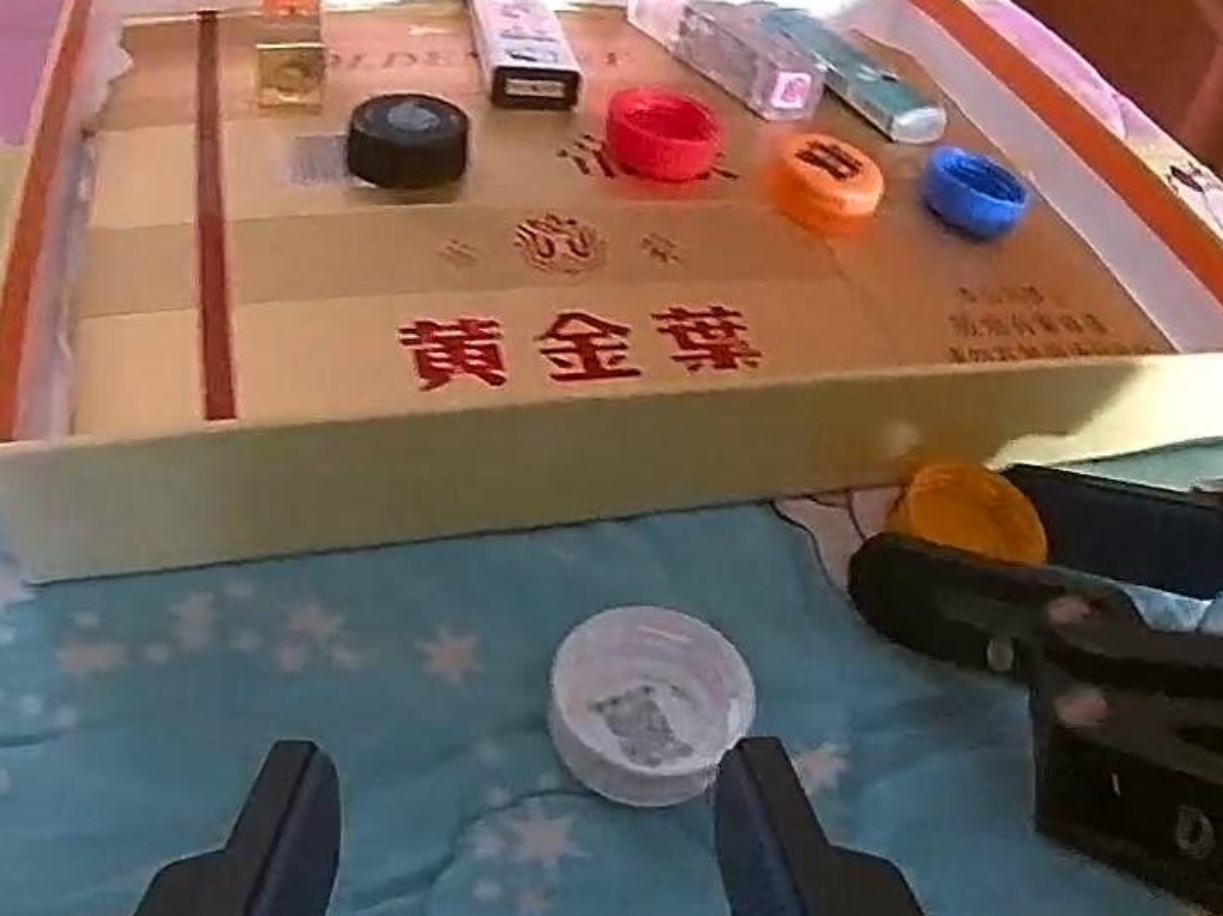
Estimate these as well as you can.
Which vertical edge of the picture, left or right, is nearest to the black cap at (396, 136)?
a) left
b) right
a
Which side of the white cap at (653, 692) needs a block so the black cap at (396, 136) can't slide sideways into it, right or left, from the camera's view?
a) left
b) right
a
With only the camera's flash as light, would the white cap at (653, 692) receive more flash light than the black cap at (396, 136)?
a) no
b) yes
b
